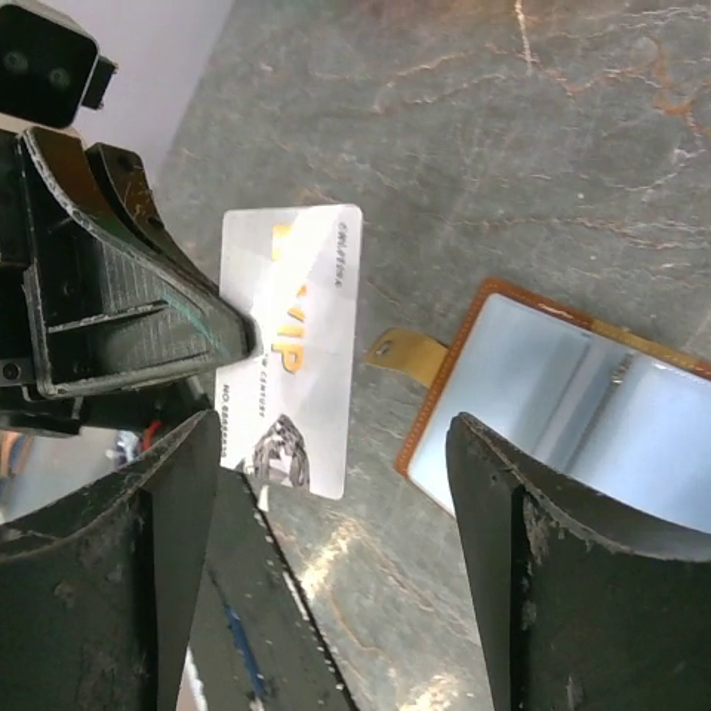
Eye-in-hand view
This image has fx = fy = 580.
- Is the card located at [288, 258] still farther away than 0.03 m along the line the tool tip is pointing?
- yes
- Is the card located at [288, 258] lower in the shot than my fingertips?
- no
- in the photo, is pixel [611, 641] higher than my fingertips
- no
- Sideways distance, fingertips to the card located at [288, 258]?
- left: 0.013 m
